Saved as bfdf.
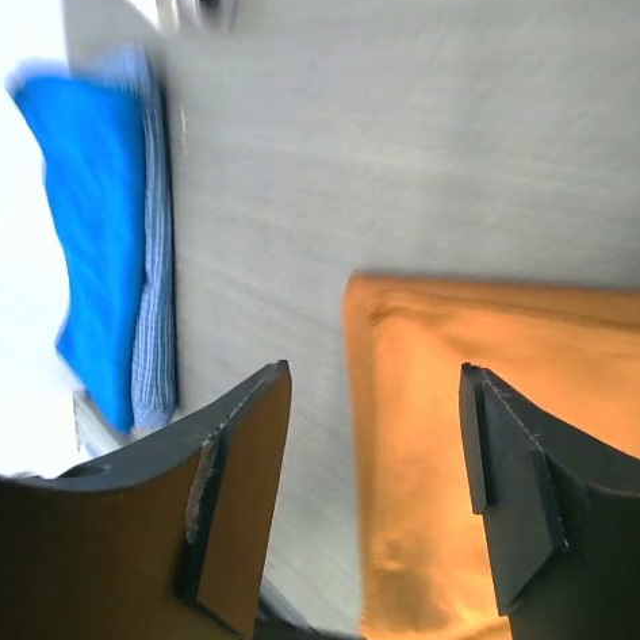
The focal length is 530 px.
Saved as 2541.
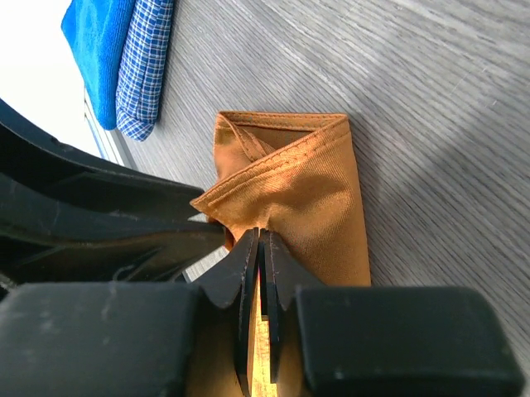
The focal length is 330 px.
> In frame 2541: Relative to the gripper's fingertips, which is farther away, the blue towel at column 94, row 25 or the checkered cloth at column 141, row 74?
The blue towel.
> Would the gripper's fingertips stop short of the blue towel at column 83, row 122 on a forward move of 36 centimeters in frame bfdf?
No.
